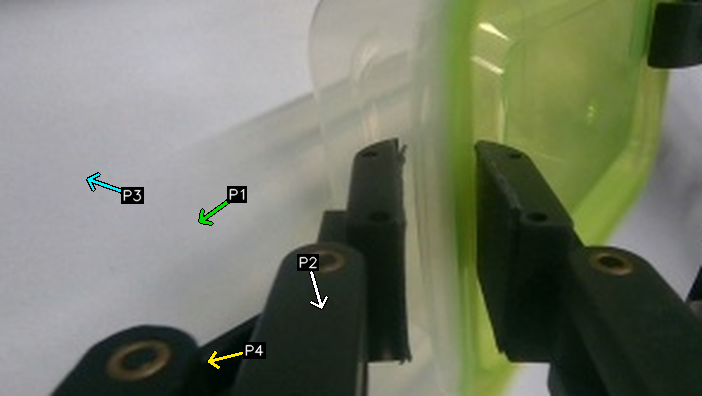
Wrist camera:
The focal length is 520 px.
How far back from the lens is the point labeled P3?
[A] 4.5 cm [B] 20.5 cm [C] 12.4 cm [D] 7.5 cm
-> [C]
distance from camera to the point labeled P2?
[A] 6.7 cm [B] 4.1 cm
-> [A]
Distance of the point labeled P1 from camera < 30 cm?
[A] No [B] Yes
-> [B]
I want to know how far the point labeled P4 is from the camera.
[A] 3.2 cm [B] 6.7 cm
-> [B]
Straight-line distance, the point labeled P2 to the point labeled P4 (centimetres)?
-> 1.5 cm.
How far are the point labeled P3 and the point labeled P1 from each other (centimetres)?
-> 2.7 cm.
